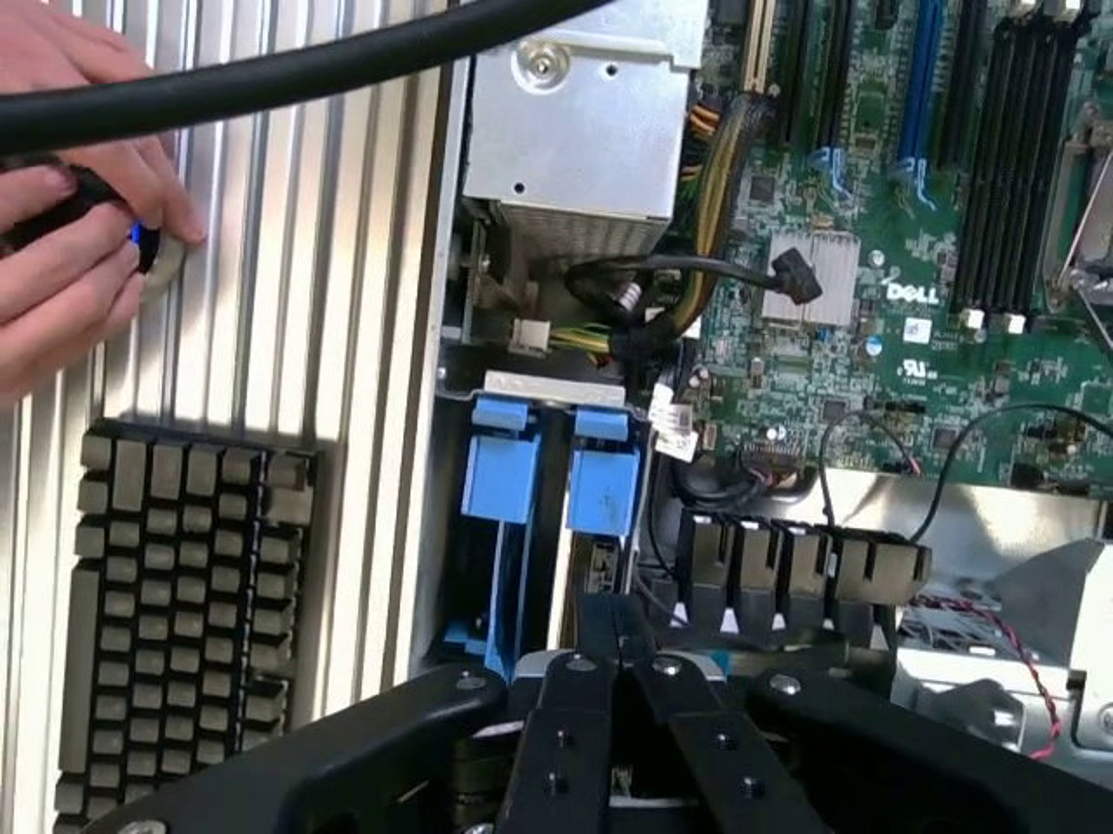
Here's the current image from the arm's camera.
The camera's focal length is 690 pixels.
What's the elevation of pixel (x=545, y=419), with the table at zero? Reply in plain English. Relative to the table, the height of pixel (x=545, y=419) is 14.0 cm.
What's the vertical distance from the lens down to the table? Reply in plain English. The camera is 37.3 cm above the table.
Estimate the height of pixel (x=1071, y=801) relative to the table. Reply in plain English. Pixel (x=1071, y=801) is 29.8 cm above the table.
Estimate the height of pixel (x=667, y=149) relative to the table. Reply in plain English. Relative to the table, the height of pixel (x=667, y=149) is 16.7 cm.
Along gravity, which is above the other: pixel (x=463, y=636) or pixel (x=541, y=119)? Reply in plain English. Of pixel (x=463, y=636) and pixel (x=541, y=119), pixel (x=541, y=119) is higher.
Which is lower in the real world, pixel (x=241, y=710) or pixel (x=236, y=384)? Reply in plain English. The one that's lower is pixel (x=236, y=384).
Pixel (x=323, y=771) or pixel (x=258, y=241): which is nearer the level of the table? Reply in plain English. The one that's lower is pixel (x=258, y=241).
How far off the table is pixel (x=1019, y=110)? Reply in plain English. Measured up from the table, pixel (x=1019, y=110) is at 1.9 cm.
